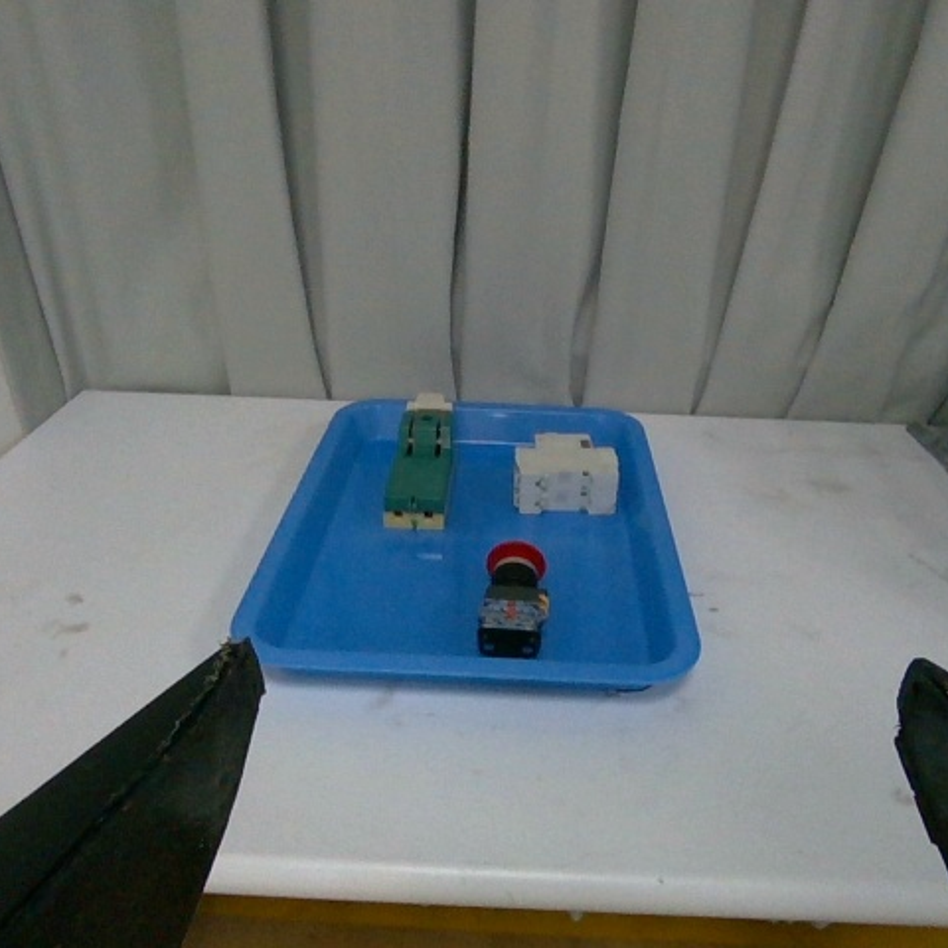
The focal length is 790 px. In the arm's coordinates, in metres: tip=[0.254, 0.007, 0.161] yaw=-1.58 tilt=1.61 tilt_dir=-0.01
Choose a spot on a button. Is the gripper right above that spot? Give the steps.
Button: pixel (516, 601)
Going straight down, the gripper lands: below the image
Error right in the image ≈ 0.011 m
Error up in the image ≈ 0.297 m
Image right, in the arm's axes = (cos(yaw), sin(yaw)) = (cos(-1.58), sin(-1.58)) = (-0.009, -1.000)
Image up, in the arm's axes = (-sin(yaw), cos(yaw)) = (1.000, -0.009)
Move = error right × image right + error up × image up = 0.011 × (-0.009, -1.000) + 0.297 × (1.000, -0.009) = (0.297, -0.014) m
Target = tip + move = (0.254, 0.007) + (0.297, -0.014) = (0.551, -0.007) m
Length of the move = √(0.297² + (-0.014)²) = 0.297 m
Lined up (within 0.02 m)? 0.297 ≥ 0.02, so no
